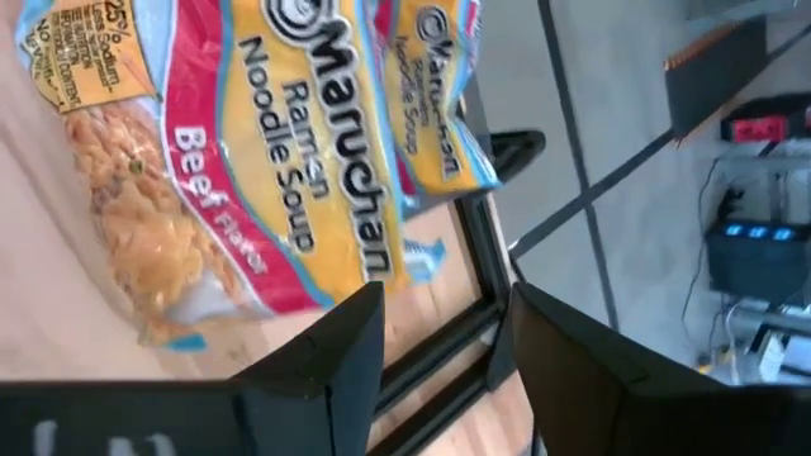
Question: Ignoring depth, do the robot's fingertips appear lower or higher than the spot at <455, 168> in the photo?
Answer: lower

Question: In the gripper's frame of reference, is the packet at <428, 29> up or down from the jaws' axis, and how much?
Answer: 8.0 centimeters up

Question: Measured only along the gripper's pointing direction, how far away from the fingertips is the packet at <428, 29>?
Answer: 15.3 centimeters

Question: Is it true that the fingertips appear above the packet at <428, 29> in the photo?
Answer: no

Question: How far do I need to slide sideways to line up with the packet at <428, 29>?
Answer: 0.2 centimeters left

